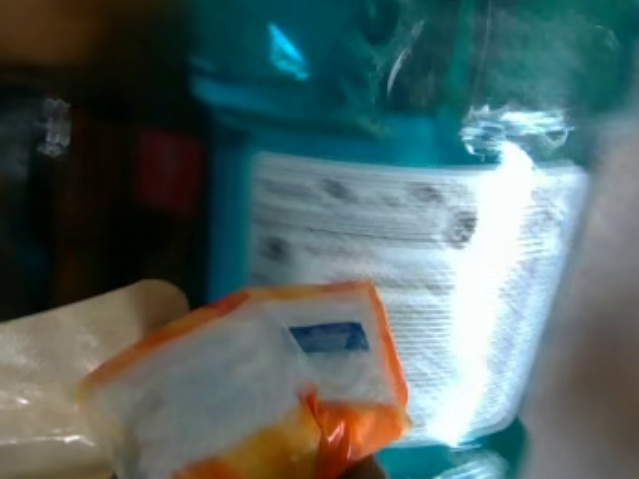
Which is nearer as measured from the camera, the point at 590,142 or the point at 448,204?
the point at 448,204

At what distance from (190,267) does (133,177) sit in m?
0.024

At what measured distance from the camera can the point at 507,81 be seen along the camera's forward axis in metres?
0.122

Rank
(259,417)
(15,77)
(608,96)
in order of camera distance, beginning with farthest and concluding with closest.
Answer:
(608,96)
(15,77)
(259,417)

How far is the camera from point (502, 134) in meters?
0.123

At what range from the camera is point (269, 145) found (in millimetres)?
111

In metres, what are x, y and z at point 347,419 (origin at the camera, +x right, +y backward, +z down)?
(0.004, -0.084, 0.025)

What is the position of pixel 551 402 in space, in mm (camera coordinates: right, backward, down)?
(69, -187, 49)

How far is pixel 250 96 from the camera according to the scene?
0.109 metres

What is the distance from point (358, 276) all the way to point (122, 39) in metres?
0.062

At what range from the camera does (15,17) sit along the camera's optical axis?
0.324 ft

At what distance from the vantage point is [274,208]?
0.369ft

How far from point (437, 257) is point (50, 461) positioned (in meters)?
0.094

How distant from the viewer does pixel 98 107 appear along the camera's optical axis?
0.358 feet

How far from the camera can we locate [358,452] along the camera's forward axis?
84mm

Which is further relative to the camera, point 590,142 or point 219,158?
point 590,142

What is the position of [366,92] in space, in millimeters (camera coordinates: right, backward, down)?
(8, -112, -27)

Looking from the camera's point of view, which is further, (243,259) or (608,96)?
(608,96)

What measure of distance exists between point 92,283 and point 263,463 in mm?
66

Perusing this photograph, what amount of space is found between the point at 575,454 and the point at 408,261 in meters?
0.125

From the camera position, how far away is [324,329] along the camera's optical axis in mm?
91

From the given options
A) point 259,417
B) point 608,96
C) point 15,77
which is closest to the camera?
point 259,417
